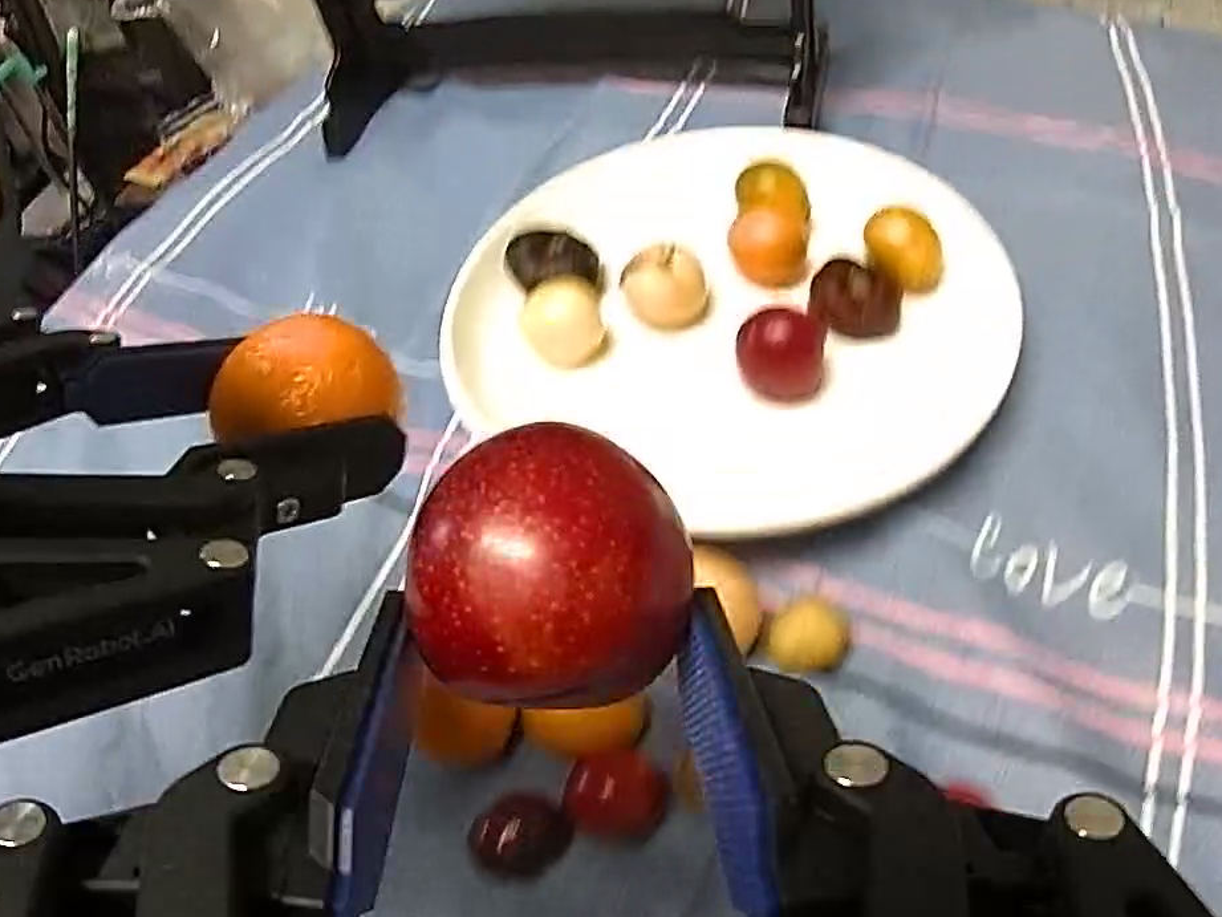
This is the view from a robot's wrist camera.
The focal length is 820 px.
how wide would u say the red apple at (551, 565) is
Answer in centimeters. 3.9cm.
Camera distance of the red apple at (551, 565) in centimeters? 9.8cm.
